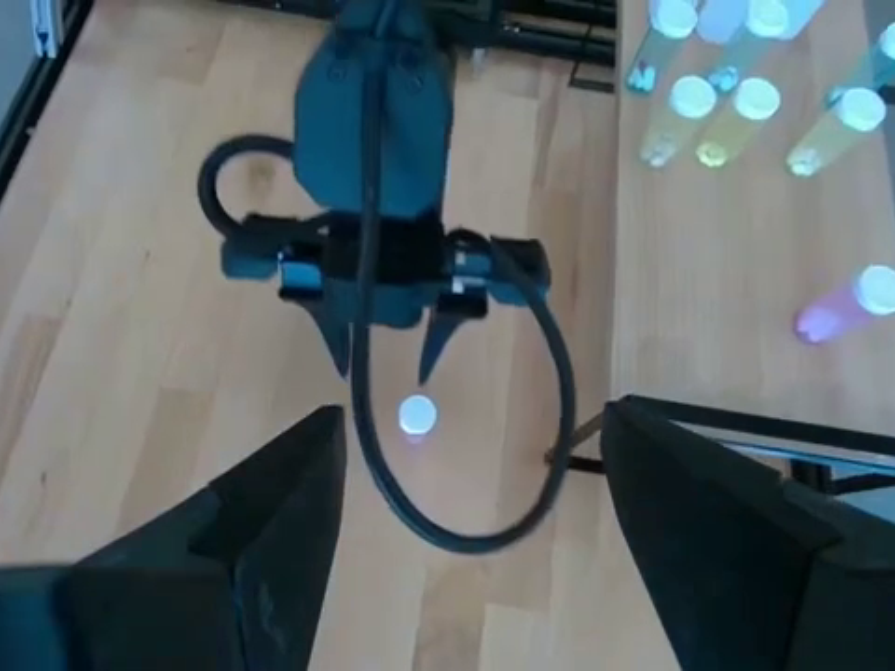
Once the picture is rotated 180 degrees, which would have the smaller top-origin y pixel value, the yellow bottle seen at (849, 122) or the pink-topped bottle seen at (875, 297)?
the pink-topped bottle
Is the pink-topped bottle seen at (875, 297) closer to the image's left edge than to its right edge?
no
